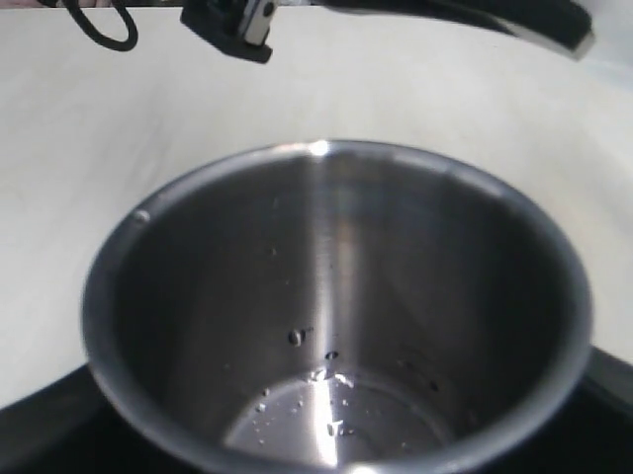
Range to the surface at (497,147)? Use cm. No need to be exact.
roughly 27 cm

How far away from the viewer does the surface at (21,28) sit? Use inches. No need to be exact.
roughly 17 in

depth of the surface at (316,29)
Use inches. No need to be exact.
roughly 17 in

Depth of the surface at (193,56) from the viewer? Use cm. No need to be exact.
roughly 39 cm

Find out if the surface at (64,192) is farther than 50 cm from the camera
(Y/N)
N

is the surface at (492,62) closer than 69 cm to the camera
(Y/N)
Y

